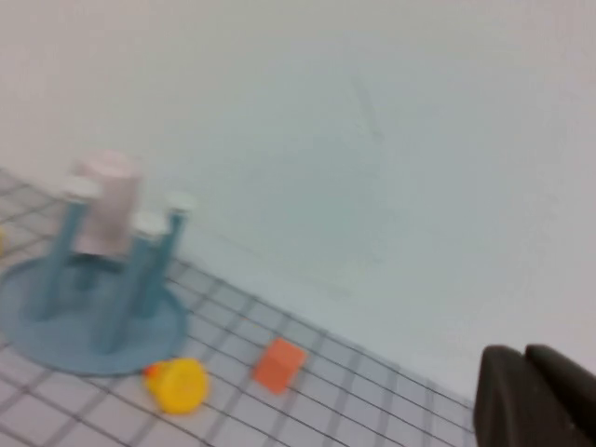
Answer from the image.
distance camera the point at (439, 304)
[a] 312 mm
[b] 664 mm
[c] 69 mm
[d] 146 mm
b
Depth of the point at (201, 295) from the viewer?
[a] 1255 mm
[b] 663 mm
b
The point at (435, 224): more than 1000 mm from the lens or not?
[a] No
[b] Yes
a
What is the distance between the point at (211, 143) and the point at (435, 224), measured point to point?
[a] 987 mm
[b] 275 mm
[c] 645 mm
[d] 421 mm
b
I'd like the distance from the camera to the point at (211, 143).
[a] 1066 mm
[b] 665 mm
b
